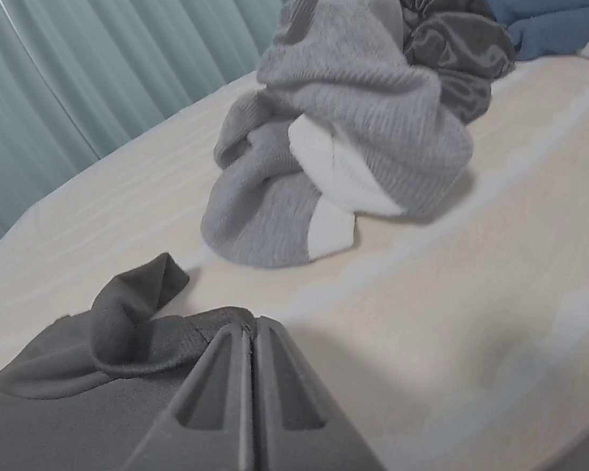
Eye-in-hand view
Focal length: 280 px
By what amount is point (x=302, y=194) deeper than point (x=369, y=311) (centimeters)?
4.6 cm
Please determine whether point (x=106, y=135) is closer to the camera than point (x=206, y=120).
no
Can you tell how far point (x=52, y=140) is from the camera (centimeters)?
93.5 cm
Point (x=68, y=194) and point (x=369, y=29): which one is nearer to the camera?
point (x=369, y=29)
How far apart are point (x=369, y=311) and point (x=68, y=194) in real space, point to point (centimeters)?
92.4 cm
